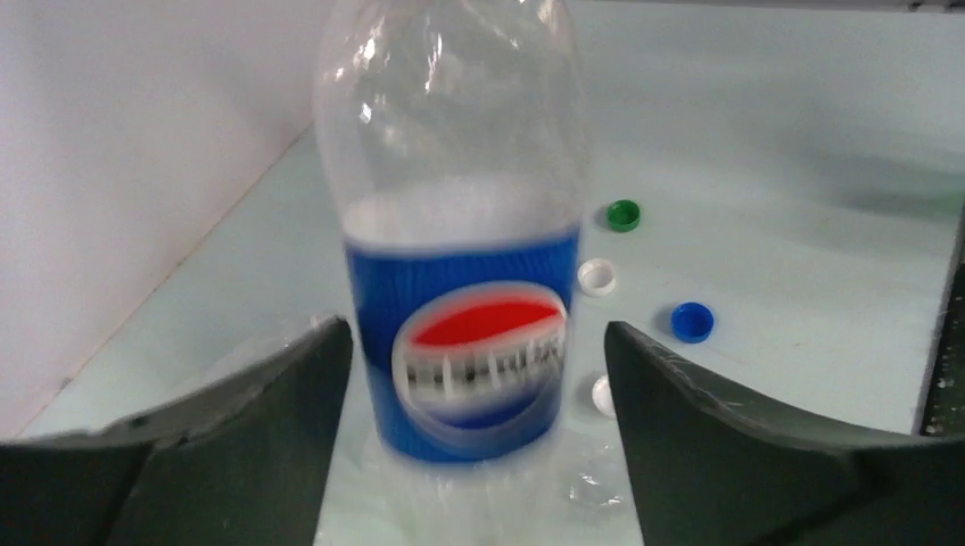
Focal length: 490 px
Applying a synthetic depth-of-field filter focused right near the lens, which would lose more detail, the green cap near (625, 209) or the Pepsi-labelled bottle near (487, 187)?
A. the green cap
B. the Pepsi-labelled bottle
A
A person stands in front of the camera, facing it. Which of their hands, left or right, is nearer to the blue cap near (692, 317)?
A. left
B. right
A
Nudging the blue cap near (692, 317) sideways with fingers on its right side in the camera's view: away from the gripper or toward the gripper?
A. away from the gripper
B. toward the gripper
B
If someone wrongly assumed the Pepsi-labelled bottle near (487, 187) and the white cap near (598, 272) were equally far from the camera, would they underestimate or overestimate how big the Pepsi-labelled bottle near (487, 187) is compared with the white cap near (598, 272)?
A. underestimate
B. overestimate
B
